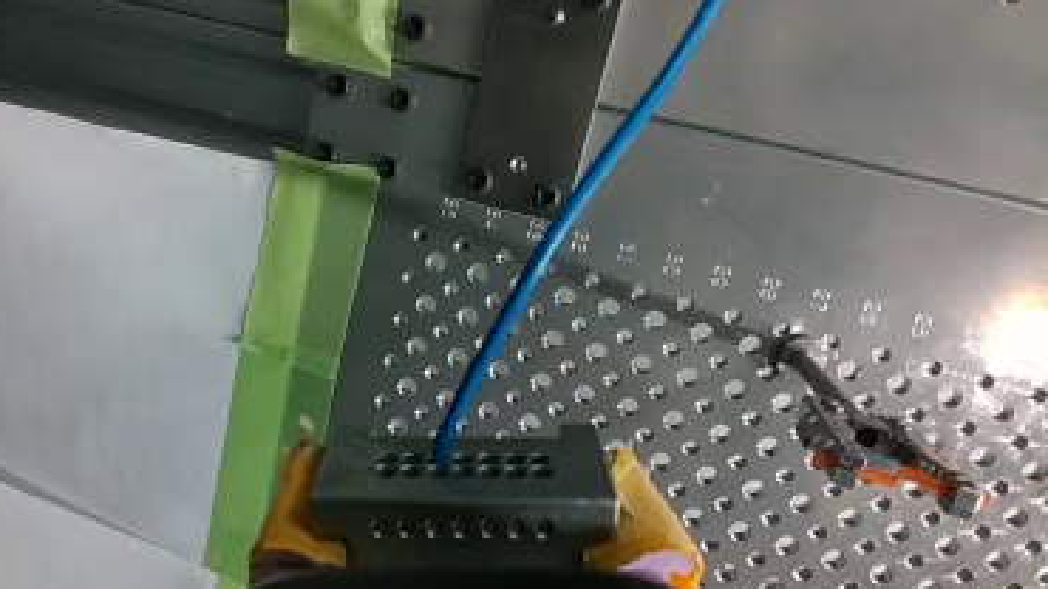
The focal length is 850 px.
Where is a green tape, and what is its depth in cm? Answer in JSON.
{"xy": [352, 46], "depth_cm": 37.3}
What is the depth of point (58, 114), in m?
0.415
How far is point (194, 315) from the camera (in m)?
0.418
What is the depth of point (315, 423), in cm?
41.3
